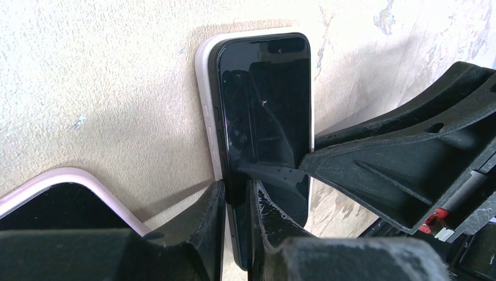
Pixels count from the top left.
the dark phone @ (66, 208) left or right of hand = left
